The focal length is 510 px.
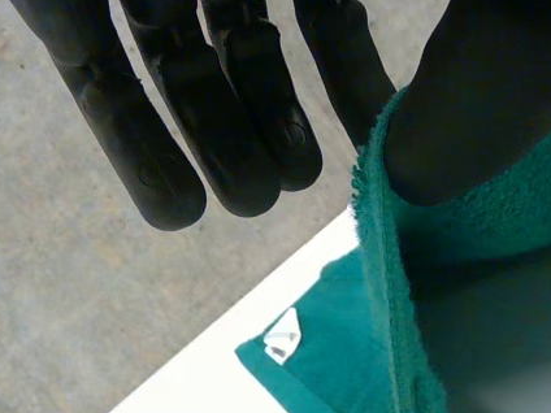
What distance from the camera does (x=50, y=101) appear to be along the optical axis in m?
0.609

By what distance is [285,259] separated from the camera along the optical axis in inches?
26.41

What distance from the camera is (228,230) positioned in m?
0.657

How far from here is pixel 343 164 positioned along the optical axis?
26.94 inches

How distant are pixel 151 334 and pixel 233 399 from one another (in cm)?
22.5

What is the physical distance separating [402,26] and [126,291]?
0.503m

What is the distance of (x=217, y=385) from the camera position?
496 mm

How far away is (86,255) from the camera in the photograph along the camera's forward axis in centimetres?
62.4

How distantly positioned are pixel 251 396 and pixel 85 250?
300mm

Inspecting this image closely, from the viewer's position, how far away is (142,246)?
2.090ft

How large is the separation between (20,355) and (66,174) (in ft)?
0.727

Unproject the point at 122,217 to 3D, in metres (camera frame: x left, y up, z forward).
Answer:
(0.185, -0.014, 0.631)

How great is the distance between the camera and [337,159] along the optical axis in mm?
682

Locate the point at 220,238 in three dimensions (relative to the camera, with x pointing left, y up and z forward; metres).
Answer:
(0.070, -0.041, 0.656)

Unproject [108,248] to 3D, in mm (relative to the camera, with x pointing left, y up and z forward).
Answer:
(202, -52, 629)

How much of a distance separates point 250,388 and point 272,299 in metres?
0.147

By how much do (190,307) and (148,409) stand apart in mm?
137

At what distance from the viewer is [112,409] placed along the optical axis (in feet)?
2.093
